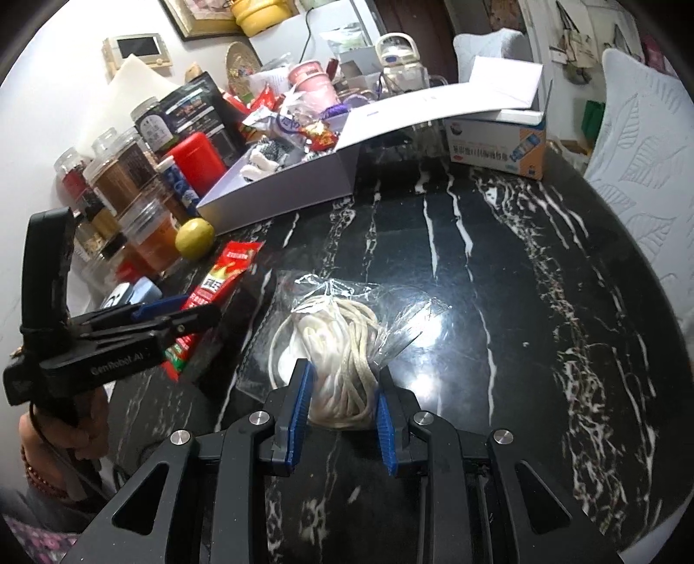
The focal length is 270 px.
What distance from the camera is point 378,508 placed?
0.105 m

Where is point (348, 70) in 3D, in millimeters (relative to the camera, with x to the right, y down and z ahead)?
(18, -578, 506)

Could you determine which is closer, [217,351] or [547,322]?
[547,322]

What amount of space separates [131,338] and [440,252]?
221 millimetres

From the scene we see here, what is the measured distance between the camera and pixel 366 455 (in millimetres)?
127

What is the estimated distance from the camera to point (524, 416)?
0.107 metres

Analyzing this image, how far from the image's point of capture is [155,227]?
0.310 metres

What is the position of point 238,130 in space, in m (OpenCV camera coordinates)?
(-0.217, -0.348, 0.454)

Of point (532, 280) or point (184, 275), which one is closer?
point (532, 280)

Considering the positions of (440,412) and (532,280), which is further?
(532,280)

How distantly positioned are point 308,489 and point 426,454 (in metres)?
0.097

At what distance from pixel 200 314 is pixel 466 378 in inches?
7.09

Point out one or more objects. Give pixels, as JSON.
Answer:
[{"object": "bagged rope coil", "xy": [338, 368]}]

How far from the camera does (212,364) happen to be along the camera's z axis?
209 millimetres

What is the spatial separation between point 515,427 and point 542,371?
0.121 feet

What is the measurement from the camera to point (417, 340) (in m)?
0.161

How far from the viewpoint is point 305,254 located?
25.8cm

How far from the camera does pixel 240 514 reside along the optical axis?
0.040 metres
